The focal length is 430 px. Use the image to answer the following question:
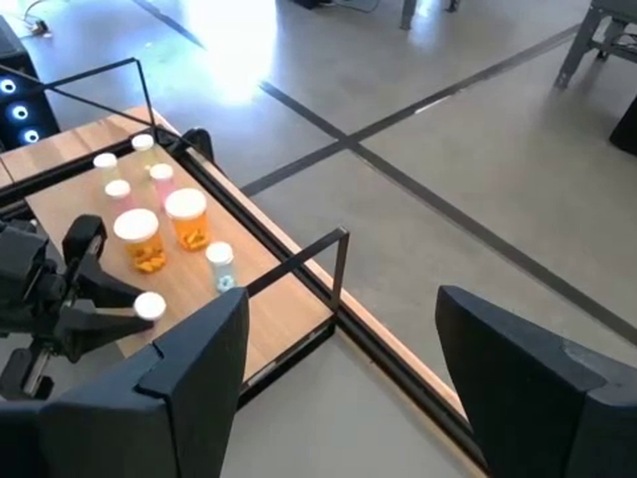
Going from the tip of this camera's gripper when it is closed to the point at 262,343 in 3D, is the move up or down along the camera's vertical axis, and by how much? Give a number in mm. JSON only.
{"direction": "down", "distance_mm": 88}

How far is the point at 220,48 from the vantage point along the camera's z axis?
281.2cm

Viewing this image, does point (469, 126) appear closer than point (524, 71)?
Yes

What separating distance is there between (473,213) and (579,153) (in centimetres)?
78.7

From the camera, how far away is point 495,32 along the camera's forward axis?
312.5 cm

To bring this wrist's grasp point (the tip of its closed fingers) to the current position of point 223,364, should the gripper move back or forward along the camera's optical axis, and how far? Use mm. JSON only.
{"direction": "back", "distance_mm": 30}

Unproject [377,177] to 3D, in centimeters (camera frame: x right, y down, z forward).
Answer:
(26.9, -28.3, 199.6)

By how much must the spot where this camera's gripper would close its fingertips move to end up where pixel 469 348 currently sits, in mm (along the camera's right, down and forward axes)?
(23, 5, -16)

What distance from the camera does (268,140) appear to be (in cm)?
215.5

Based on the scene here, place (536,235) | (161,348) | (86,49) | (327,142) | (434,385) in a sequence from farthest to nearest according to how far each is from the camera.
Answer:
1. (86,49)
2. (327,142)
3. (536,235)
4. (434,385)
5. (161,348)

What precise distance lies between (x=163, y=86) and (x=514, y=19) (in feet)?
8.671

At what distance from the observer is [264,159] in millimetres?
2045

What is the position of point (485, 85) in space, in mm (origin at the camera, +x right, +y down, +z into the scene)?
(1000, -922, 2610)

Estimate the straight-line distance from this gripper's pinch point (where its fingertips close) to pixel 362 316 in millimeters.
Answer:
398

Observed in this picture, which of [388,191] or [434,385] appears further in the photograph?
[388,191]

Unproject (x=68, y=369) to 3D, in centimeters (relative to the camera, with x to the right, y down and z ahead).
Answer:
(-27.1, 14.1, 46.1)

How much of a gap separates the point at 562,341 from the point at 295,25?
3413 millimetres

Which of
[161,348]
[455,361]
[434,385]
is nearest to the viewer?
[161,348]

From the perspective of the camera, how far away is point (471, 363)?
9.2cm

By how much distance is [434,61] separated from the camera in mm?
2806

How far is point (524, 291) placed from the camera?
1.587m

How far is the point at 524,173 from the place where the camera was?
6.754 feet

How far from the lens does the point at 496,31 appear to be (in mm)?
3143

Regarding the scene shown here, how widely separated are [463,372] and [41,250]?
0.371 m

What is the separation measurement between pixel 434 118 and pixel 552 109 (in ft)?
2.330

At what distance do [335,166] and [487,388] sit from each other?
1.985 meters

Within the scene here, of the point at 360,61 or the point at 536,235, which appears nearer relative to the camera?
the point at 536,235
